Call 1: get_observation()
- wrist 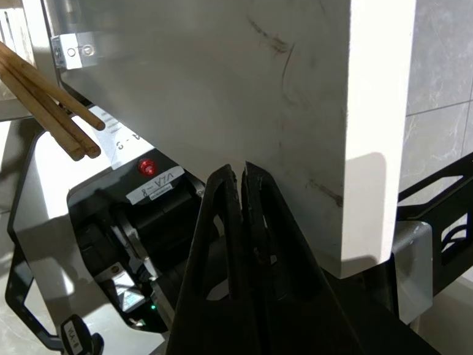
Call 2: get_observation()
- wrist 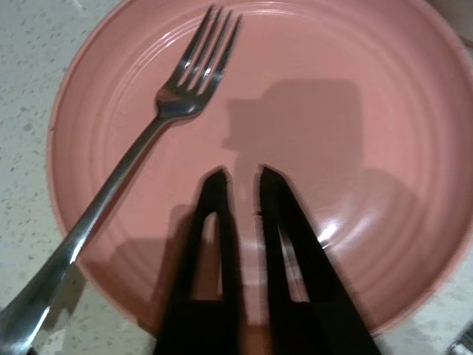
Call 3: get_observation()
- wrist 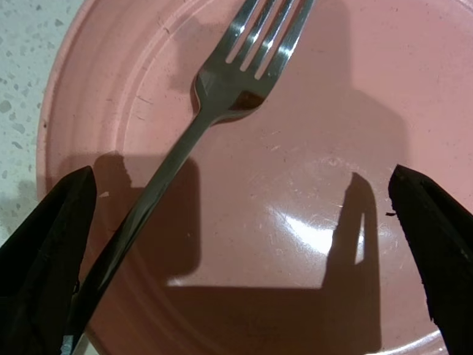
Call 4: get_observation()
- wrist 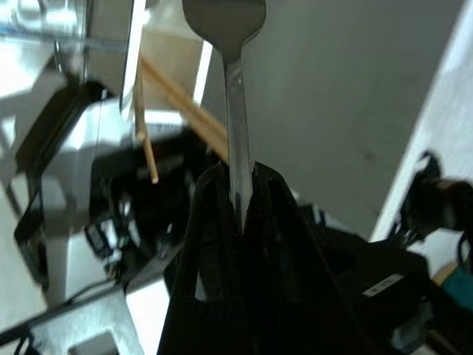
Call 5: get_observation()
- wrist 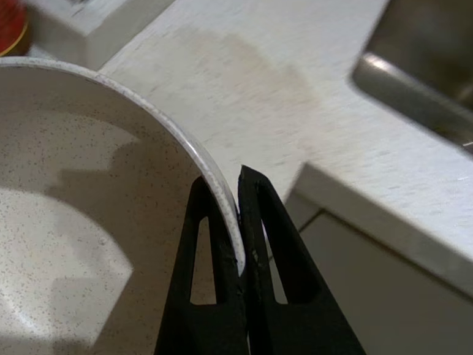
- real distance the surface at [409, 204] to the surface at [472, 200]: 6.0 cm
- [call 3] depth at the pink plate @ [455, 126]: 15.4 cm
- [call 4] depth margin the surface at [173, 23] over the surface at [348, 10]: 9.3 cm
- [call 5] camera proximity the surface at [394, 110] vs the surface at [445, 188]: the surface at [445, 188]
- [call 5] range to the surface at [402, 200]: 32.1 cm
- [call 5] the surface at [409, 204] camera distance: 32.1 cm
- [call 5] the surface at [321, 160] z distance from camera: 32.0 cm
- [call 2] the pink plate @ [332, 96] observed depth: 20.1 cm
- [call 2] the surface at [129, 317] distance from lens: 16.1 cm
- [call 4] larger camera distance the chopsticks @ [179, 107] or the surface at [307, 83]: the chopsticks @ [179, 107]
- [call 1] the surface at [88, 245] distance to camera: 66.3 cm
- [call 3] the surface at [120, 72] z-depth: 14.3 cm
